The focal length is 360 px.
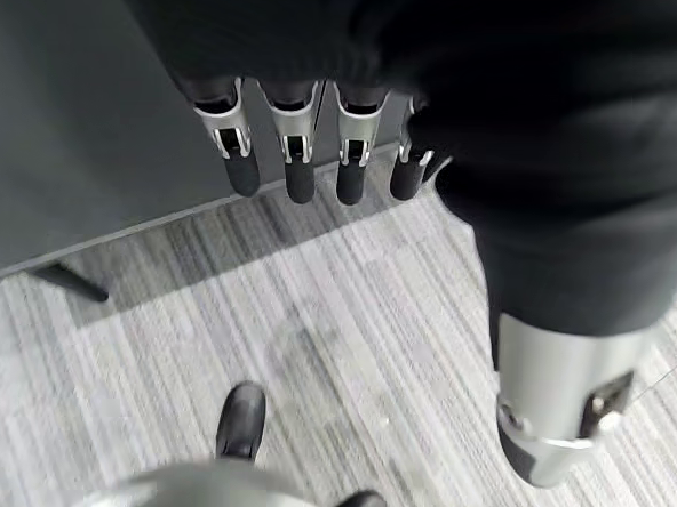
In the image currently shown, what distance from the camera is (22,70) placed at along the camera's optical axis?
0.189 m

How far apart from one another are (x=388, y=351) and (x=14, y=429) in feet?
1.885

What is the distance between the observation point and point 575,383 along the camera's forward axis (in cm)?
6.8

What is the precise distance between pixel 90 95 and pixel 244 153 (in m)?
0.137

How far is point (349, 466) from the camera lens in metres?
0.560

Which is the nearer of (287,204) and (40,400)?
(40,400)

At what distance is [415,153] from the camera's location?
0.147 meters

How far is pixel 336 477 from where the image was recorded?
1.806 feet

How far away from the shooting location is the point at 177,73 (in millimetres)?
93

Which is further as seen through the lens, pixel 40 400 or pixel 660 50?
pixel 40 400

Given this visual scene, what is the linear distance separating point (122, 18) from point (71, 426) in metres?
0.568

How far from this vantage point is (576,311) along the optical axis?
0.060m

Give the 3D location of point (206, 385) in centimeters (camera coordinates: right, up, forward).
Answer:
(-21.2, -21.2, 56.8)

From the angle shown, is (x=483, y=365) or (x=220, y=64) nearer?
(x=220, y=64)

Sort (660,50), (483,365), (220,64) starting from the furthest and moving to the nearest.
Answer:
1. (483,365)
2. (220,64)
3. (660,50)

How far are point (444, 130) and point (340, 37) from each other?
0.025m

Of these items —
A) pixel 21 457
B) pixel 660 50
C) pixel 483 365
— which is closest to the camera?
pixel 660 50

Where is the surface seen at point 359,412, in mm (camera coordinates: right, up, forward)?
(36, -272, 592)

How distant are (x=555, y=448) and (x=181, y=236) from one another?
0.658 meters

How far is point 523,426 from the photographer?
0.262ft

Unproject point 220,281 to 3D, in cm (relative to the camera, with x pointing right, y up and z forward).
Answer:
(-20.8, -5.0, 62.9)

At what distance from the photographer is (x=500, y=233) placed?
6.1 cm

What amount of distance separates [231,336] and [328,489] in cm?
28.9
